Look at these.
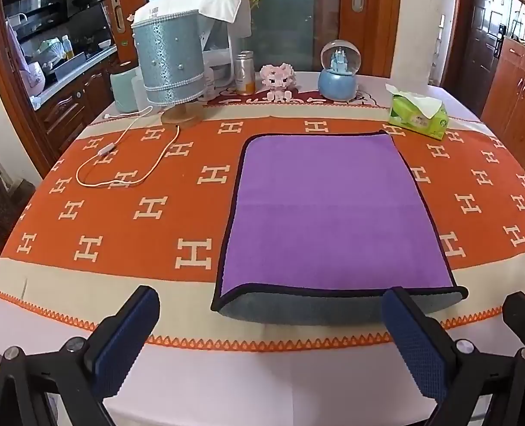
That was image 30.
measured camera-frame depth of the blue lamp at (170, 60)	40.7 cm
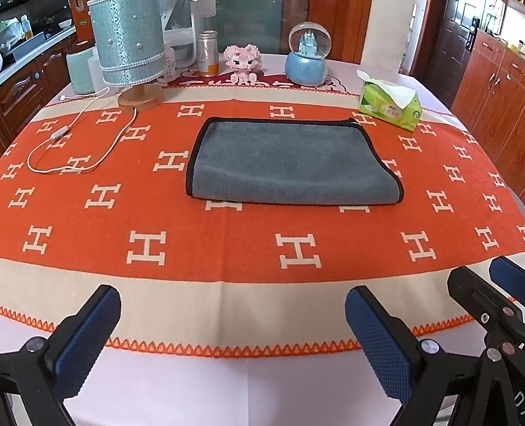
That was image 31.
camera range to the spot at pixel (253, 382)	21.1 cm
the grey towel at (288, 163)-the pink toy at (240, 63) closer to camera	the grey towel
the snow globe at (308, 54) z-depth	53.1 cm
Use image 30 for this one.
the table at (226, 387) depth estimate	21.7 cm
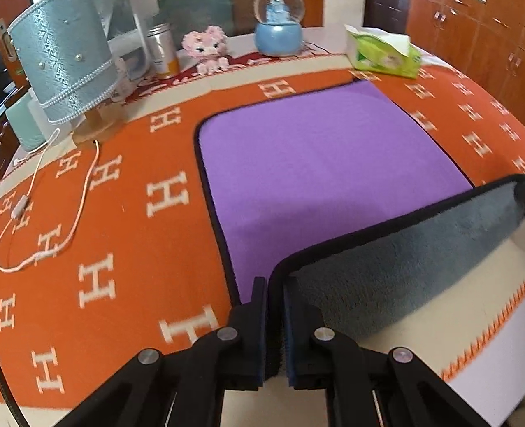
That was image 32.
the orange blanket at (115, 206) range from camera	24.6 cm
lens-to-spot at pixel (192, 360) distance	6.3 cm
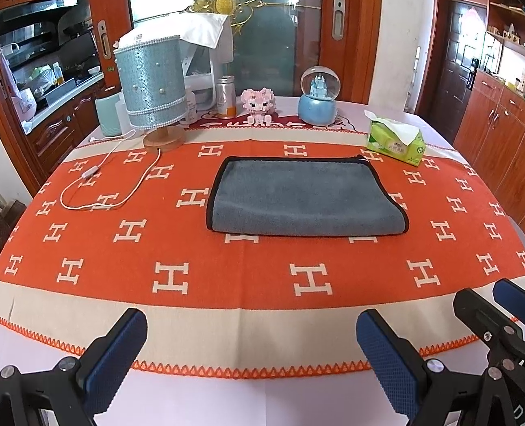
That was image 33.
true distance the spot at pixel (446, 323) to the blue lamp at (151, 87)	60.9 cm
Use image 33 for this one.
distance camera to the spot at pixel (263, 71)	77.4 cm
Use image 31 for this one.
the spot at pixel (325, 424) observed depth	18.8 cm
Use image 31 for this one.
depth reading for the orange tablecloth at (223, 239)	30.3 cm
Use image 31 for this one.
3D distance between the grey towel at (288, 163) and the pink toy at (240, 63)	31.6 cm
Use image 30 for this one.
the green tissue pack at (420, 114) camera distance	45.7 cm
